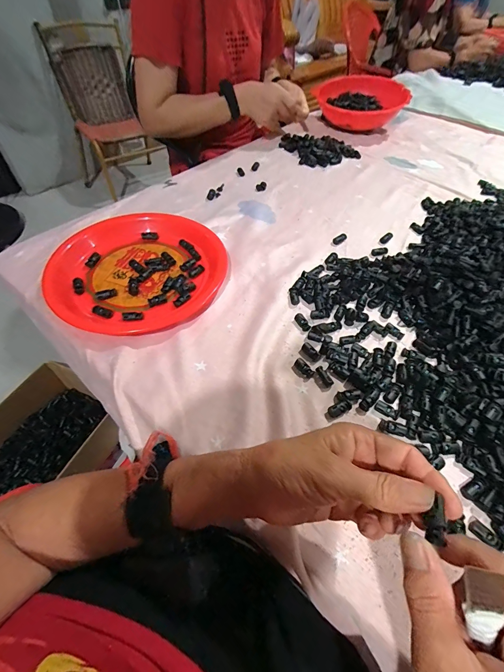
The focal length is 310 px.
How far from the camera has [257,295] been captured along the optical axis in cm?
46.6

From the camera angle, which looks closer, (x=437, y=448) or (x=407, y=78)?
(x=437, y=448)

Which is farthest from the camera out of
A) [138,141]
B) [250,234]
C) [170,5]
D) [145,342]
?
[138,141]

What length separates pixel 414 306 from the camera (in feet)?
1.464

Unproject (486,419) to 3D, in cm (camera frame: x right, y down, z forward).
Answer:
(25.4, 9.1, 33.4)

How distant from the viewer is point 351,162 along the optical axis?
72.9 centimetres

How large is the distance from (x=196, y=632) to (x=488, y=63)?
1704mm

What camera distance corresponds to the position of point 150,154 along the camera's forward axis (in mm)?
1591

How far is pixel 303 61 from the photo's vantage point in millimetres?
1825

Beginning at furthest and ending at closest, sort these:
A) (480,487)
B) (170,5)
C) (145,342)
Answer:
(170,5) → (145,342) → (480,487)

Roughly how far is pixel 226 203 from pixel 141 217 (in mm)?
170

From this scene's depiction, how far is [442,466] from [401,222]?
44.8 cm

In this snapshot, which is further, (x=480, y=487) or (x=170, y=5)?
(x=170, y=5)

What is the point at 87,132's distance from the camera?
4.427 ft

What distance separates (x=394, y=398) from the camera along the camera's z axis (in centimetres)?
36.6

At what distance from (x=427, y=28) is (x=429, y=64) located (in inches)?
4.12

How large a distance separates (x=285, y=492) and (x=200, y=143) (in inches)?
34.12

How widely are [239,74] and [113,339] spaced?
2.512 feet

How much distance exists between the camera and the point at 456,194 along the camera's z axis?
0.645m

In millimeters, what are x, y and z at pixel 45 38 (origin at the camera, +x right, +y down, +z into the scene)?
(-779, -1122, 1163)

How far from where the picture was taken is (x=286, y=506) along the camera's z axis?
211 mm

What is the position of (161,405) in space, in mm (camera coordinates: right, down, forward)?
(-106, 81, 359)

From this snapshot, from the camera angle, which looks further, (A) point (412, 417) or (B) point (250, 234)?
(B) point (250, 234)
